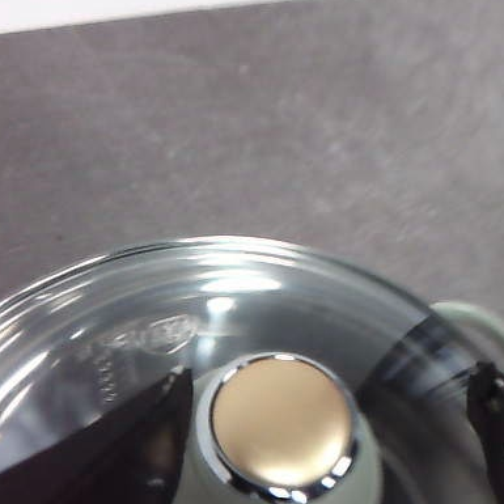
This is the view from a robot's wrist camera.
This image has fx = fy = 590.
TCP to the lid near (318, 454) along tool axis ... 19 mm
